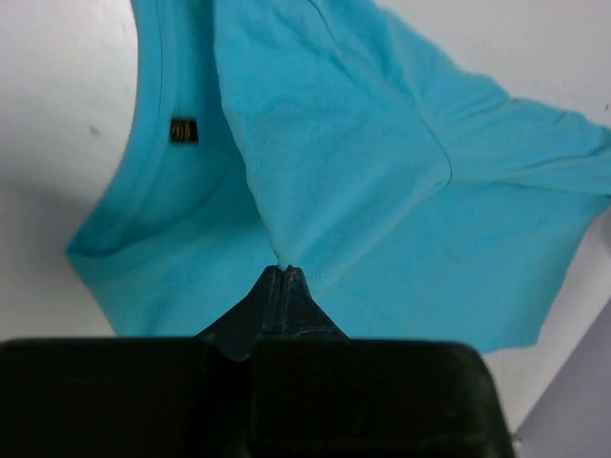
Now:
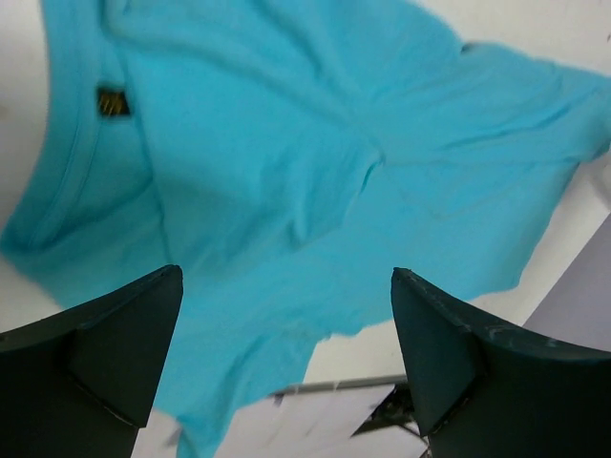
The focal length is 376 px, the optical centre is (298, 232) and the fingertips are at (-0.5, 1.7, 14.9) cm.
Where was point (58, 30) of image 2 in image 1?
[148, 67]
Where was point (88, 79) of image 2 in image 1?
[166, 109]
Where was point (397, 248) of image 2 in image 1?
[421, 289]
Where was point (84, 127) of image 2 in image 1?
[157, 149]
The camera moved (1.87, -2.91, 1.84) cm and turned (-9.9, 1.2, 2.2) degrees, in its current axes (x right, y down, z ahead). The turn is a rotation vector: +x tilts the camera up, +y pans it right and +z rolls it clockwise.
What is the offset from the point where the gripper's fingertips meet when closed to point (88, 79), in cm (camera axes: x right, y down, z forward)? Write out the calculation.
Same point in image 1: (166, 109)
Lens distortion: small
Without the rotation = (166, 109) rotated by (9.9, -1.2, -2.2) degrees = (140, 37)
Parallax in x = 140 - 88 = 52 px
Pixels from centre = 140 - 298 = -158 px
Depth = (focal length × move right - pixels from centre × move ahead) / parallax = (376 × 1.87 - (-158) × 1.84) / 52 = (703.12 - (-290.72)) / 52 = 993.84 / 52 = 19.1 cm
Right of the camera ≈ -10.8 cm
Down from the camera ≈ -7.9 cm
From the fingertips = (right, down, depth) - fingertips = (-10.8, -7.9, 19.1) - (-0.5, 1.7, 14.9) = (-10.3, -9.6, 4.2) cm
Between the fingers? no
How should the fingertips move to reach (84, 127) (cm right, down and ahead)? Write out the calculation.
Same point in image 1: (157, 149)
Lens distortion: small
Without the rotation = (157, 149) rotated by (9.9, -1.2, -2.2) degrees = (135, 83)
Parallax in x = 135 - 84 = 51 px
Pixels from centre = 135 - 298 = -163 px
Depth = (focal length × move right - pixels from centre × move ahead) / parallax = (376 × 1.87 - (-163) × 1.84) / 51 = (703.12 - (-299.92)) / 51 = 1003.04 / 51 = 19.7 cm
Right of the camera ≈ -11.4 cm
Down from the camera ≈ -5.6 cm
From the fingertips = (right, down, depth) - fingertips = (-11.4, -5.6, 19.7) - (-0.5, 1.7, 14.9) = (-10.9, -7.3, 4.8) cm
Between the fingers? no
